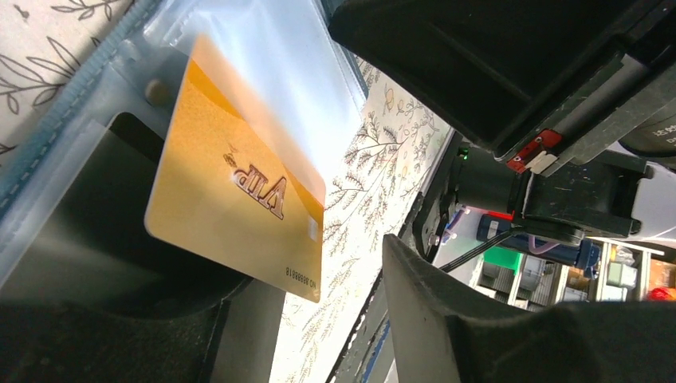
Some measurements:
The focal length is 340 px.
How far must the end effector move forward until its tips are level with the card holder @ (282,52)? Round it.

0.03 m

Do you need to move left to be aligned with the card holder @ (282,52)?

yes

Quick sanity check: is the gold card @ (235,205) closer than 0.11 m to the end effector tips?

yes

